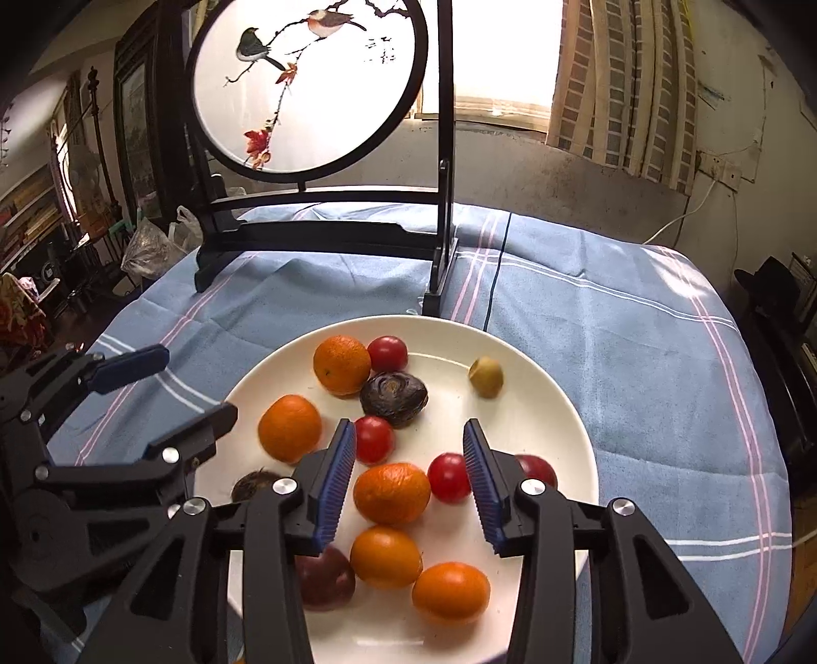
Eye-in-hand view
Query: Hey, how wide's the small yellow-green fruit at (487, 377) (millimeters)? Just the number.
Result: 25
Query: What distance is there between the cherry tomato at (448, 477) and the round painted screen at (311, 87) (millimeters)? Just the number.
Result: 374
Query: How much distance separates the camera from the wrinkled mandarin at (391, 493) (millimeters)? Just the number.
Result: 149
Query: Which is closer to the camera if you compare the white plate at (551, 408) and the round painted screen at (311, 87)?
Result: white plate
